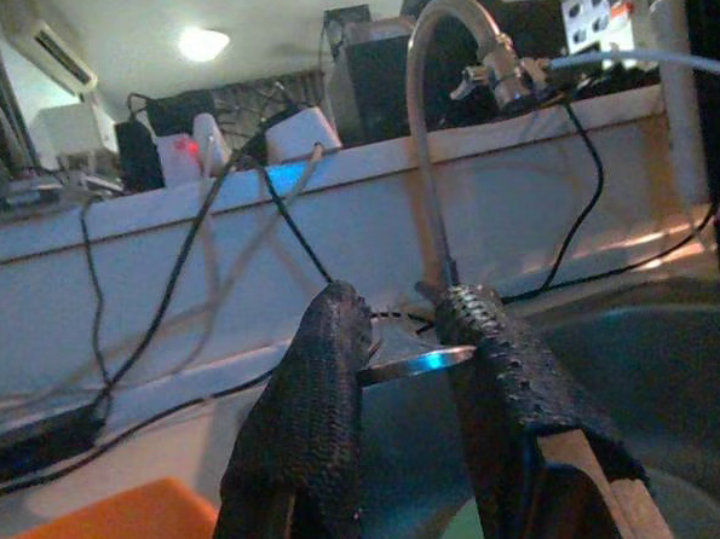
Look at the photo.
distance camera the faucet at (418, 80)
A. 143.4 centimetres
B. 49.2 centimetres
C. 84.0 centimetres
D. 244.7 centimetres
B
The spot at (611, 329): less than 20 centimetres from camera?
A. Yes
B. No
B
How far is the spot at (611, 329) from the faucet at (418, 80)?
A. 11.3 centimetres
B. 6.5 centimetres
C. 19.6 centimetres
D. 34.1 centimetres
D
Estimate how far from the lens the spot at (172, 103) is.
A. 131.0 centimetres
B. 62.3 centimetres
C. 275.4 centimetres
B
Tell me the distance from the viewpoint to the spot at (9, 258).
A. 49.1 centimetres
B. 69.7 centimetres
A
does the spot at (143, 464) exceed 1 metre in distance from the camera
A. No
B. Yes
A
